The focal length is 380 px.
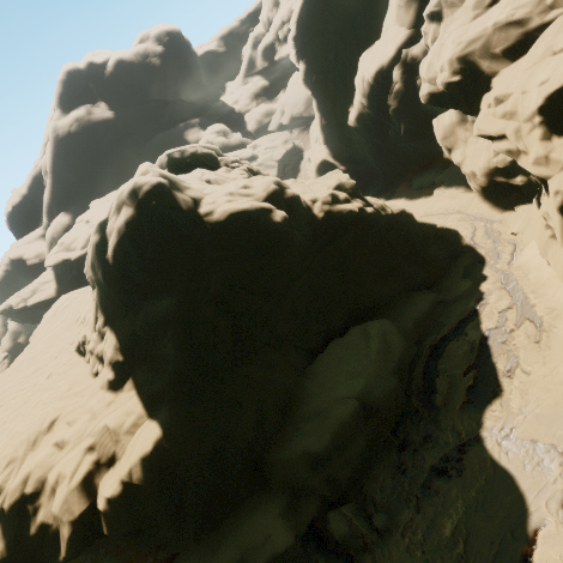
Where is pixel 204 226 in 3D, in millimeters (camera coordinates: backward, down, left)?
(-11830, -1685, 2425)

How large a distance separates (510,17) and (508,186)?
856 cm

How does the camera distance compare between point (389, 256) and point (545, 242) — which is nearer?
point (545, 242)

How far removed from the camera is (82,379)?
46.0 feet

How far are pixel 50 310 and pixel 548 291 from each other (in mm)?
26717

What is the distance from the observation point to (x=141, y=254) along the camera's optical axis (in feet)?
38.0

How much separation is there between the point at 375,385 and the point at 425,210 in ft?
66.2

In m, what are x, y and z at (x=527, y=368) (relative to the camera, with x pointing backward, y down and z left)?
(-12.22, 2.72, -7.65)

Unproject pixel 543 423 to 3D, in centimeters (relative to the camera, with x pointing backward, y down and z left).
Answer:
(-1061, 386, -708)

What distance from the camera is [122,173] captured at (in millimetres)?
74679

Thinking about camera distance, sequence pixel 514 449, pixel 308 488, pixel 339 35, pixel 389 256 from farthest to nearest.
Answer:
pixel 339 35 > pixel 389 256 > pixel 308 488 > pixel 514 449

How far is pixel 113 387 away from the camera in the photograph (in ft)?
40.4

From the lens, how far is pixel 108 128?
77.9 m

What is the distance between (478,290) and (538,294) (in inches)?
127

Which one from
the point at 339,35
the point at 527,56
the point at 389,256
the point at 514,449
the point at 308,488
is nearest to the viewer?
the point at 514,449

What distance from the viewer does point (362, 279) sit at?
1762cm

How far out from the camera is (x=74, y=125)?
75778 mm

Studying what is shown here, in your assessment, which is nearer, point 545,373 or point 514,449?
point 514,449

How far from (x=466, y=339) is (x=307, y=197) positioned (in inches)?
325

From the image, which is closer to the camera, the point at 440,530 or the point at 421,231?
the point at 440,530

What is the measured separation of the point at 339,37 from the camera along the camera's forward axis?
118 feet

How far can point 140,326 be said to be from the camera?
12139 mm

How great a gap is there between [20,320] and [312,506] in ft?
181
